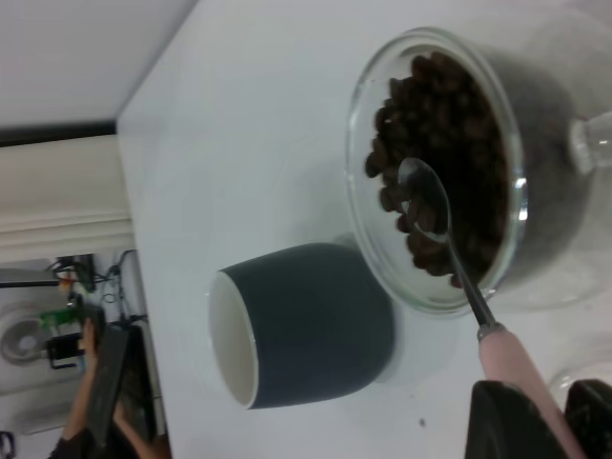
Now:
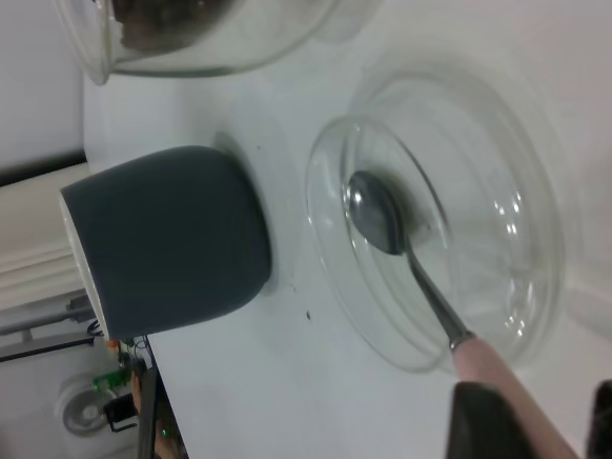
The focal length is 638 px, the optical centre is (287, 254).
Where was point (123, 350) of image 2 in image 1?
[77, 290]
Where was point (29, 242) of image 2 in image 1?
[52, 205]
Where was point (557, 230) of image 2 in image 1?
out of view
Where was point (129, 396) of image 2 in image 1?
[75, 336]
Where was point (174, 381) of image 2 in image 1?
[175, 369]
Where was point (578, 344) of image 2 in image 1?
out of view
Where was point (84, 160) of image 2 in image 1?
[113, 132]
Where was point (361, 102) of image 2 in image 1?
[571, 321]
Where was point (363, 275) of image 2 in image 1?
hidden
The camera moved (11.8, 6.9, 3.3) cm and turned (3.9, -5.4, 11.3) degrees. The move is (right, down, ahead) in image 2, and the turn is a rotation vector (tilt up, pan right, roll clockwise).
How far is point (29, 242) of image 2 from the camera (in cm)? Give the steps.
Match in image 1: (52, 205)
Lens distortion: small
With the camera's turn undone = (52, 205) rotated by (-3.9, 5.4, -11.3) degrees = (117, 289)
Disparity in x = 117 - 29 = 88 px
Pixels from centre = 117 - 287 = -170 px
Depth = (focal length * move right - pixels from centre * move ahead) / disparity = (638 * 11.8 - (-170) * 3.3) / 88 = (7528.4 - (-561)) / 88 = 8089.4 / 88 = 91.9 cm
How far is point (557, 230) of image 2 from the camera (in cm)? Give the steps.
Match in image 1: out of view, so can't triangulate
Depth: about 15.1 cm
